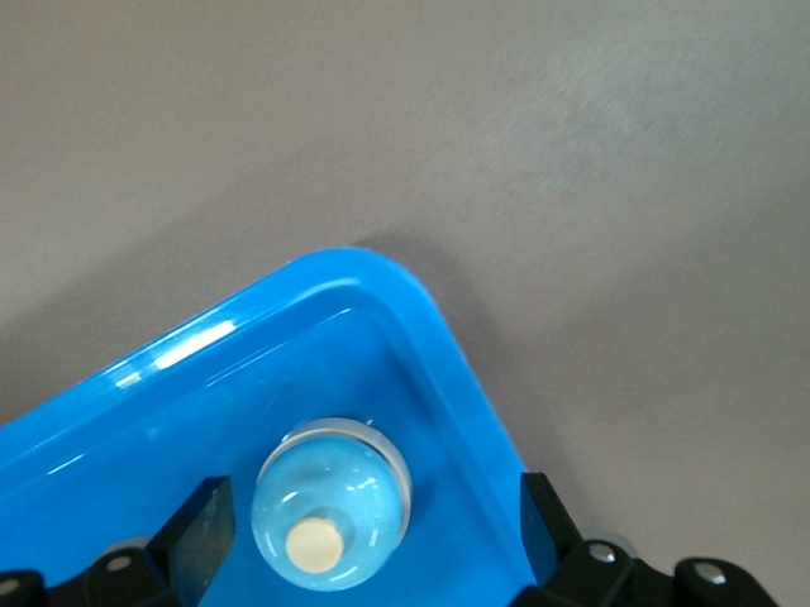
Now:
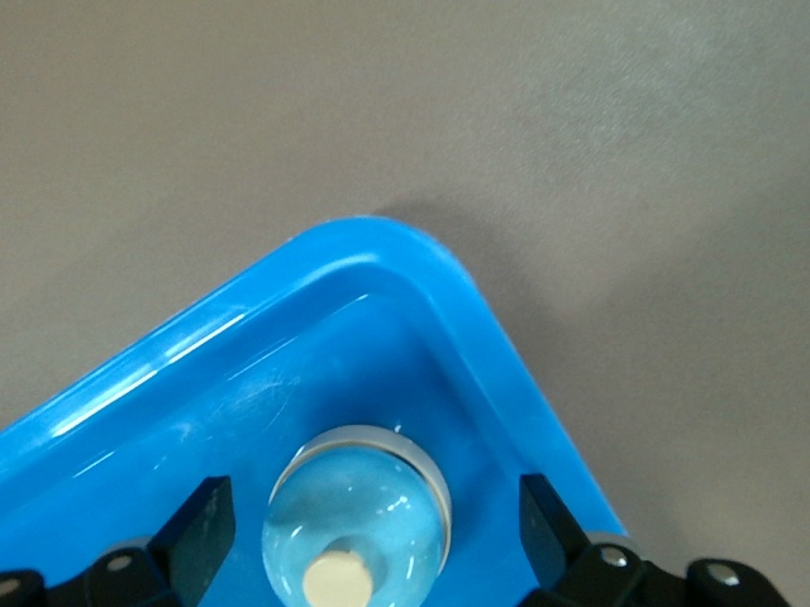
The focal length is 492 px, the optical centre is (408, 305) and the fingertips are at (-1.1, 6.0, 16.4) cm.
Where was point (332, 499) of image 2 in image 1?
[312, 477]
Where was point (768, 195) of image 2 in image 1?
[678, 244]
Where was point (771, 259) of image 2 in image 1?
[678, 296]
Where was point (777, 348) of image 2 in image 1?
[681, 367]
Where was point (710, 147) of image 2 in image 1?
[634, 203]
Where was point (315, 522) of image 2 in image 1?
[297, 496]
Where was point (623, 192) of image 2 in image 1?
[563, 236]
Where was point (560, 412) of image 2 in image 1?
[502, 415]
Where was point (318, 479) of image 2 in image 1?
[300, 461]
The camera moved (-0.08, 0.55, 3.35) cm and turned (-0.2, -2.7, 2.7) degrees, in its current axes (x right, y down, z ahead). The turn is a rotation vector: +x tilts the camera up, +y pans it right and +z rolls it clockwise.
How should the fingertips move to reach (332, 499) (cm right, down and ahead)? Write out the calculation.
In image 1: (312, 477)
Lens distortion: small
Corrected for the turn = (312, 477) rotated by (0.2, 2.7, -2.7) degrees = (344, 478)
Parallax in y = 478 − 499 = -21 px
Pixels from centre = 478 − 305 = 173 px
Depth = (focal length × move down − pixels from centre × move ahead) ÷ parallax = (492 × 0.55 − 173 × 3.35) ÷ (-21) = (270.6 − 579.55) ÷ (-21) = -308.95 ÷ (-21) = 14.7 cm
Right of the camera = (x − centre x) × depth ÷ focal length = (332 − 408) × 14.7 ÷ 492 = -2.3 cm
Down from the camera = (y − centre y) × depth ÷ focal length = (499 − 305) × 14.7 ÷ 492 = 5.8 cm
Offset = (right, down, depth) − fingertips = (-2.3, 5.8, 14.7) − (-1.1, 6.0, 16.4) = (-1.2, -0.2, -1.7) cm
Would the fingertips close on that exact spot? yes
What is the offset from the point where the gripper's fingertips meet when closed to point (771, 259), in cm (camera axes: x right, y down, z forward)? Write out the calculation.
In image 1: (678, 296)
Lens distortion: small
Corrected for the turn = (678, 296) rotated by (0.2, 2.7, -2.7) degrees = (708, 280)
Parallax in x = 708 − 771 = -63 px
Pixels from centre = 708 − 408 = 300 px
Depth = (focal length × move right − pixels from centre × move ahead) ÷ parallax = (492 × (-0.08) − 300 × 3.35) ÷ (-63) = (-39.36 − 1005) ÷ (-63) = -1044.36 ÷ (-63) = 16.6 cm
Right of the camera ≈ 12.5 cm
Down from the camera ≈ -1.6 cm
Offset = (right, down, depth) − fingertips = (12.5, -1.6, 16.6) − (-1.1, 6.0, 16.4) = (13.6, -7.6, 0.2) cm
Would the fingertips close on that exact spot? no
